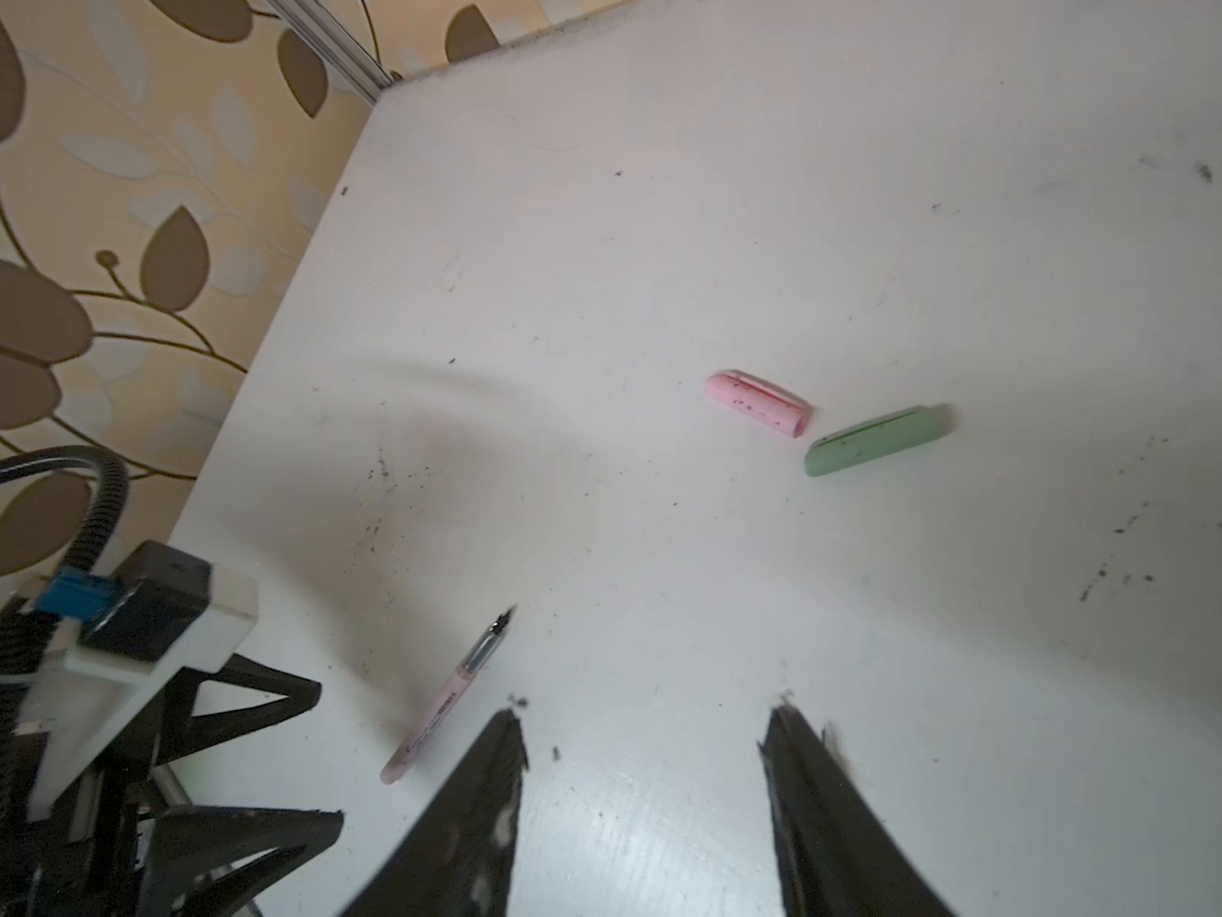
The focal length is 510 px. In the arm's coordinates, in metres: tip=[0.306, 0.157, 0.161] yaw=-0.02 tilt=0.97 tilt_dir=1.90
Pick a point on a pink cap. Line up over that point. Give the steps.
Pink cap: at (745, 393)
Spot straight below the gripper: (801, 711)
Error right in the image ≈ -0.008 m
Error up in the image ≈ 0.140 m
Image right, in the arm's axes = (cos(yaw), sin(yaw)) = (cos(-0.02), sin(-0.02)) = (1.000, -0.020)
Image up, in the arm's axes = (-sin(yaw), cos(yaw)) = (0.020, 1.000)
Move = error right × image right + error up × image up = -0.008 × (1.000, -0.020) + 0.140 × (0.020, 1.000) = (-0.005, 0.140) m
New position = tip + move = (0.306, 0.157) + (-0.005, 0.140) = (0.301, 0.297) m
Length of the move = √((-0.005)² + 0.140²) = 0.140 m
Lined up before moving (within 0.02 m)? 0.140 ≥ 0.02, so no
